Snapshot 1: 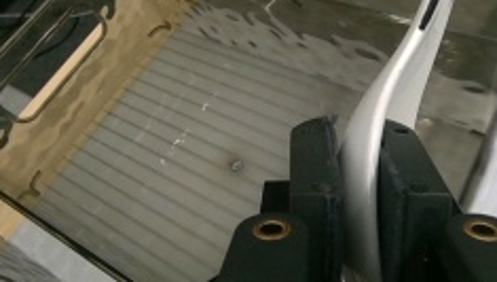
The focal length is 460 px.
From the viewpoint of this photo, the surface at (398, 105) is 107 millimetres away.
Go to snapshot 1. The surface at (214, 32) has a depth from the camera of 328 millimetres.
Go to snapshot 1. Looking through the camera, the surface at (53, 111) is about 317 millimetres away.
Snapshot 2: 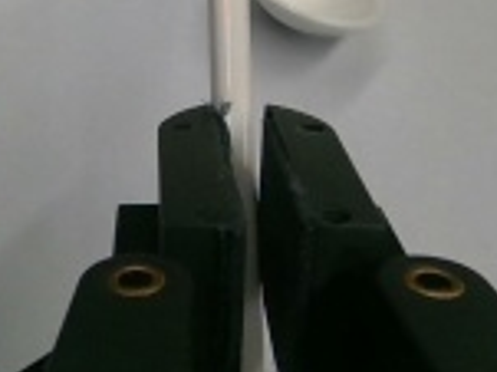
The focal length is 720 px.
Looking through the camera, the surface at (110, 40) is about 207 millimetres away.
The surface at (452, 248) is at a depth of 201 millimetres.
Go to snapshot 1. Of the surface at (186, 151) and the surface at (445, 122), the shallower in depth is the surface at (445, 122).
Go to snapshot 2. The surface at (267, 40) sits 222 millimetres from the camera.
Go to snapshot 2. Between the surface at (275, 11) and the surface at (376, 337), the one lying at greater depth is the surface at (275, 11).
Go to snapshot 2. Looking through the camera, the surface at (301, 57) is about 222 millimetres away.
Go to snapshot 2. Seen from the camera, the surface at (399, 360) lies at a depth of 67 millimetres.
